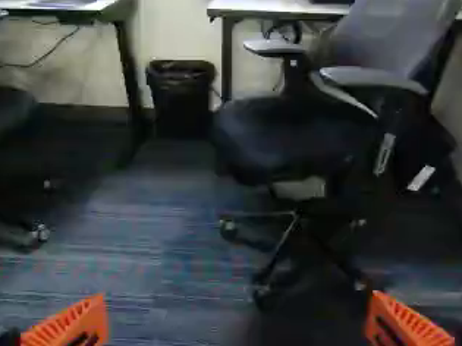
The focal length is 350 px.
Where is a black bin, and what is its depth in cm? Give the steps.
Position in the image: (179, 82)
Edge pixels: (181, 60), (181, 138)
Span in the image = 138 - 60 = 78 px
True span: about 43.9 cm
Depth = focal length * true span / span in the image = 350 * 43.9 / 78 = 197.0 cm
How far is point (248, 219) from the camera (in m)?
1.57
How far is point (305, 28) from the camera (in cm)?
177.1
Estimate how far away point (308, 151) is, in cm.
97.8
